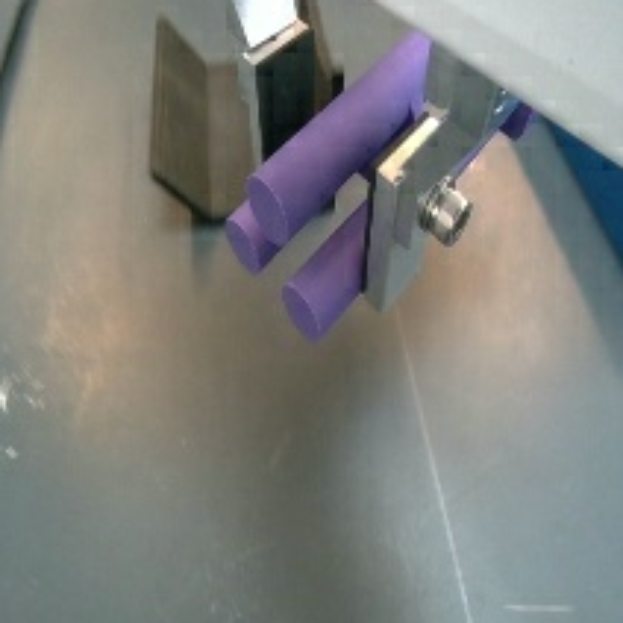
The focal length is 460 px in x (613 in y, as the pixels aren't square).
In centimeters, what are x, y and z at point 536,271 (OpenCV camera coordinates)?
(13.5, -1.8, 27.4)

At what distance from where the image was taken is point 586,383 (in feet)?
0.794

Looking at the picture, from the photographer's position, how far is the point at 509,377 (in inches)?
9.53

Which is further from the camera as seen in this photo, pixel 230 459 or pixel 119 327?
pixel 119 327

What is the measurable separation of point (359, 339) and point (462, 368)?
5.6cm

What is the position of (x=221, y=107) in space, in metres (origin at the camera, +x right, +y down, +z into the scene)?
(-0.063, -0.108, 0.321)

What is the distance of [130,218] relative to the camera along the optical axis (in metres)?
0.283

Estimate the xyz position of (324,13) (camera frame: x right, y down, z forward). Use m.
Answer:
(0.011, -0.191, 0.388)

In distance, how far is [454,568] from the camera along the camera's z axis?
20.0cm

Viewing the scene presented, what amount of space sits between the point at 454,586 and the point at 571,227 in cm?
19.0

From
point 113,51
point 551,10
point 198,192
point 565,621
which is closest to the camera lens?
point 551,10

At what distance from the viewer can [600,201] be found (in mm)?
287

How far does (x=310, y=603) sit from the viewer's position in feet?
0.633

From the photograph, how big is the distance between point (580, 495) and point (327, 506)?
120mm

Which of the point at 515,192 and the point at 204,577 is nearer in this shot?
the point at 204,577

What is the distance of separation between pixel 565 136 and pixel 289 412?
0.795 ft

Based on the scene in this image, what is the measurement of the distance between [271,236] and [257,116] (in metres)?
0.029

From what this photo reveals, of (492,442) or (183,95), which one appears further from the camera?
(183,95)

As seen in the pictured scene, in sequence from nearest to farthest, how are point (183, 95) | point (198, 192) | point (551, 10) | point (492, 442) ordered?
1. point (551, 10)
2. point (492, 442)
3. point (198, 192)
4. point (183, 95)

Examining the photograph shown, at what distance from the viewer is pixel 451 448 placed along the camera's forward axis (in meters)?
0.224

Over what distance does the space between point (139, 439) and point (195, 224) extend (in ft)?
0.348

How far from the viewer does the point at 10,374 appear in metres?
0.235

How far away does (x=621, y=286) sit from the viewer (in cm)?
27.0
